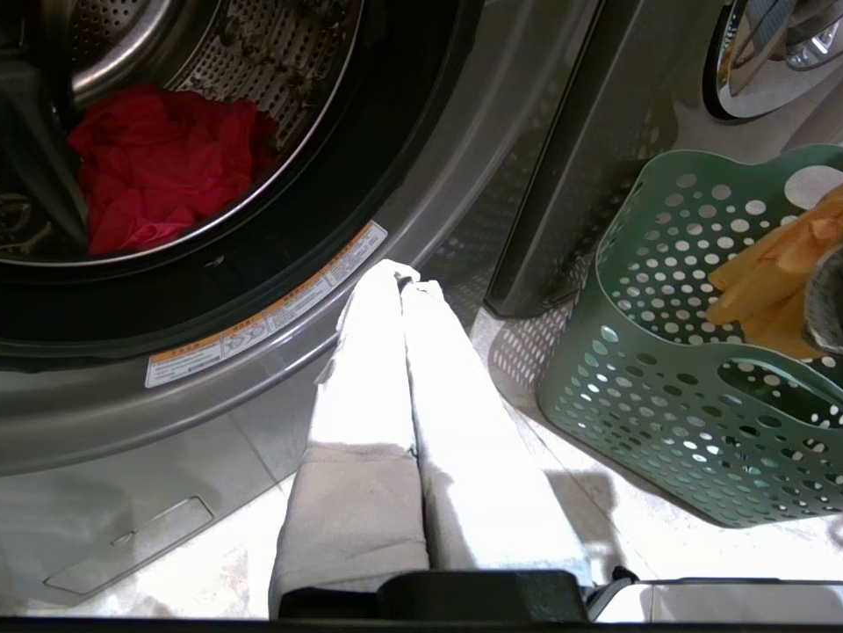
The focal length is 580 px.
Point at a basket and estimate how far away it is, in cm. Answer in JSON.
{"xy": [661, 377], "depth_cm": 56.2}
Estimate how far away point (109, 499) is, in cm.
51.1
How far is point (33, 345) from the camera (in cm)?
36.9
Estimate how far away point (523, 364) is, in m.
0.836
